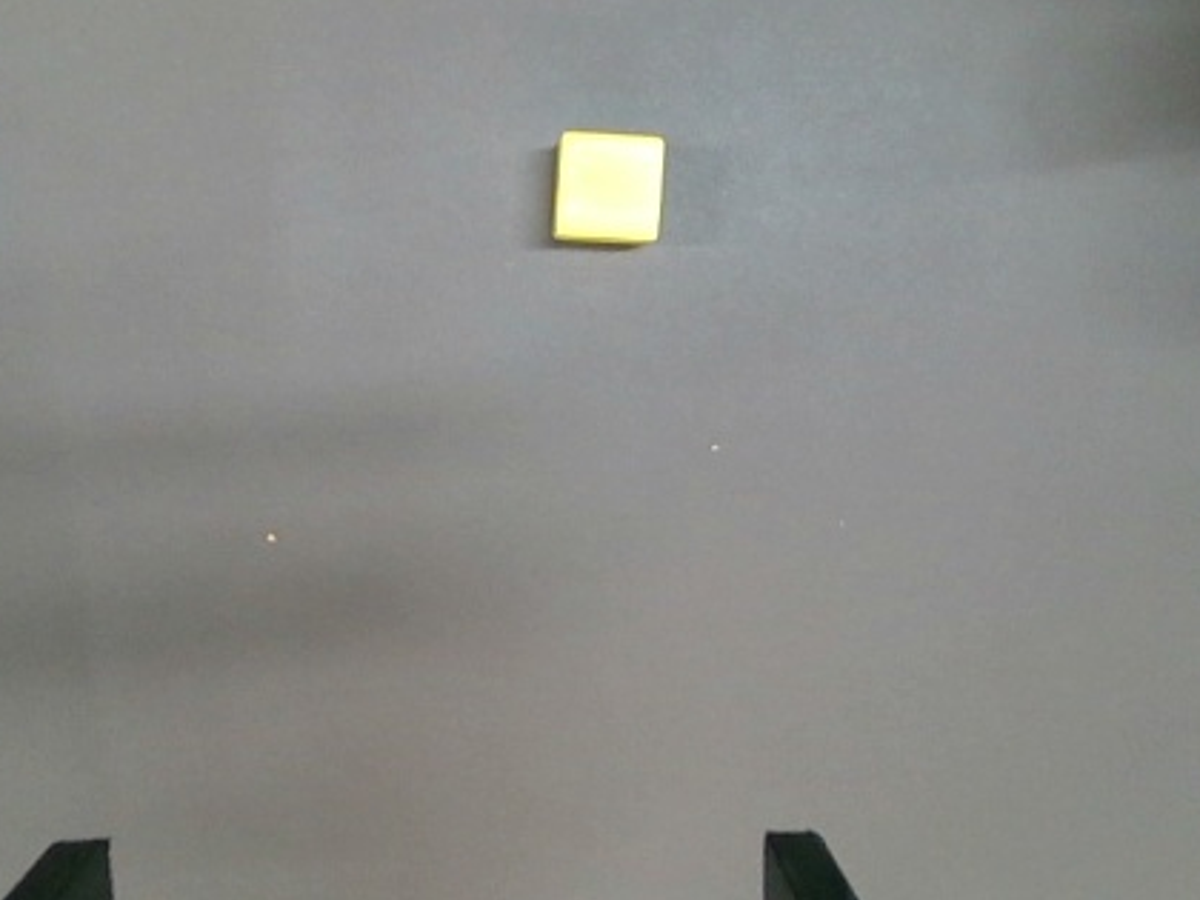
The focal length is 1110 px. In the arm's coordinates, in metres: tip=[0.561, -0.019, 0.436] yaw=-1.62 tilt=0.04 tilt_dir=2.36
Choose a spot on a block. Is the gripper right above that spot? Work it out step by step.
Block: pixel (612, 190)
Where the gripper would land: (504, 448)
Gap right in the image ≈ 0.055 m
Gap up in the image ≈ 0.130 m
Image right, in the arm's axes = (cos(yaw), sin(yaw)) = (cos(-1.62), sin(-1.62)) = (-0.049, -0.999)
Image up, in the arm's axes = (-sin(yaw), cos(yaw)) = (0.999, -0.049)
Move = gap right × image right + gap up × image up = 0.055 × (-0.049, -0.999) + 0.130 × (0.999, -0.049) = (0.127, -0.061) m
New position = tip + move = (0.561, -0.019) + (0.127, -0.061) = (0.688, -0.080) m
Length of the move = √(0.127² + (-0.061)²) = 0.141 m
Lined up (within 0.02 m)? 0.141 ≥ 0.02, so no
